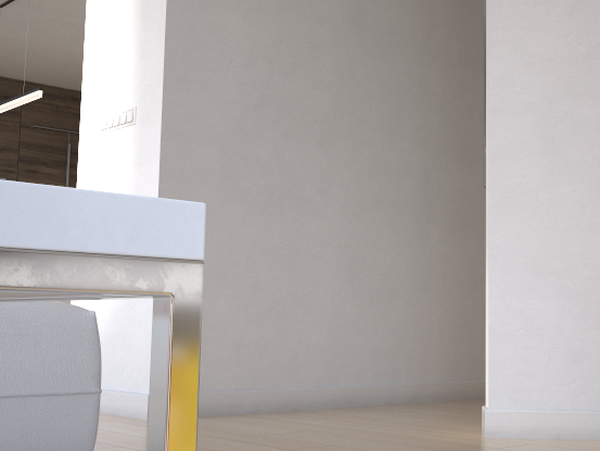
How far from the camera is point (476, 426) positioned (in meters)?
3.70

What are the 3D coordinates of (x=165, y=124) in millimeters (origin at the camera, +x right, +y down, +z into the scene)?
(-554, -420, 4062)

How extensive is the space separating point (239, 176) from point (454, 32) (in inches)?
66.2

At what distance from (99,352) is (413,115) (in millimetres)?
3162

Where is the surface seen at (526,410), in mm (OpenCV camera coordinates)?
(787, 641, 3294)

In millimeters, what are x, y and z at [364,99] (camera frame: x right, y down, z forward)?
(318, -626, 4765)

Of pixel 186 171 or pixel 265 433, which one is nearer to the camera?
pixel 265 433

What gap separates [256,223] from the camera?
431cm

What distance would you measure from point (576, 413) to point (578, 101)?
3.63 feet

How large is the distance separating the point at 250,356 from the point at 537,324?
141 cm

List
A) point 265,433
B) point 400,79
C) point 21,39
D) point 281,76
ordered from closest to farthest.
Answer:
1. point 265,433
2. point 281,76
3. point 400,79
4. point 21,39

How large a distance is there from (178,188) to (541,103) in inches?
61.3

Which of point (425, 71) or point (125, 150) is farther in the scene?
point (425, 71)

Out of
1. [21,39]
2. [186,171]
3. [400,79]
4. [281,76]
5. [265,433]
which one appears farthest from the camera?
[21,39]

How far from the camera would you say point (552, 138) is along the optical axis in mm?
3388

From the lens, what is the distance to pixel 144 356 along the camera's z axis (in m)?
3.99

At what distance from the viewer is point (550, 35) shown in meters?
3.43

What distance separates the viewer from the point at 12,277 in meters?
0.48

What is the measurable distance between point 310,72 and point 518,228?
158 cm

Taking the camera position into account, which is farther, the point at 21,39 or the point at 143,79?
the point at 21,39

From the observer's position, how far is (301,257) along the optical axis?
4455 millimetres

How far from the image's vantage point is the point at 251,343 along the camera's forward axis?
4.25 meters

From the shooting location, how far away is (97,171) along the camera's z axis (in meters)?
4.47
